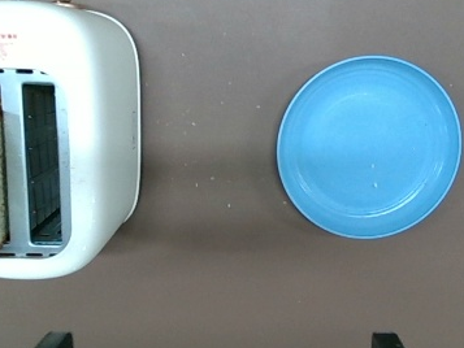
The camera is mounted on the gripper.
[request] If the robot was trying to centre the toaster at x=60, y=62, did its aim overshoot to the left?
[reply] No.
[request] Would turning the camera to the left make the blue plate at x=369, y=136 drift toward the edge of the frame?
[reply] Yes.
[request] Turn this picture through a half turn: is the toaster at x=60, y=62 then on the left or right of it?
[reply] Right.
